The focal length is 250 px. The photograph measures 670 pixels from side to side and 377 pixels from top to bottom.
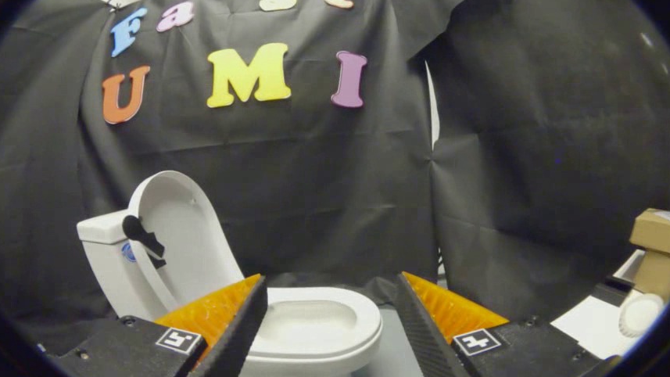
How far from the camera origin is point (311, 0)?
3.192 feet

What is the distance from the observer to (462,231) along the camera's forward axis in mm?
924

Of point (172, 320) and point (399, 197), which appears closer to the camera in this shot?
point (172, 320)

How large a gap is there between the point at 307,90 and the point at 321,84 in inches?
2.99

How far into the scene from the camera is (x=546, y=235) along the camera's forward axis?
1.558ft

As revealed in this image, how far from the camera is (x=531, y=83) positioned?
16.35 inches

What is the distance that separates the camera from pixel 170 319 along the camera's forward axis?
0.274ft

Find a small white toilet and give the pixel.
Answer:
(306,346)

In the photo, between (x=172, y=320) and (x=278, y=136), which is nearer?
(x=172, y=320)

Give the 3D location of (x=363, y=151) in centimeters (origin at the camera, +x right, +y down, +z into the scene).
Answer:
(13.4, -20.3, 118.9)

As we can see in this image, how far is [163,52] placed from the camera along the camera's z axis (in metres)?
0.878

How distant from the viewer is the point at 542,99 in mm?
401

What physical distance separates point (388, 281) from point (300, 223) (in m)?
0.589

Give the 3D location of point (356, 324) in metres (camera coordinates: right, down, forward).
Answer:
(0.052, 0.380, 0.524)

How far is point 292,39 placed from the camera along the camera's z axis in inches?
39.52

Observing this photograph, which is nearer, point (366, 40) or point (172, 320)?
point (172, 320)

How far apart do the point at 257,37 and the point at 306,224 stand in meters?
1.105

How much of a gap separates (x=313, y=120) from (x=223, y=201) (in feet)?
2.017
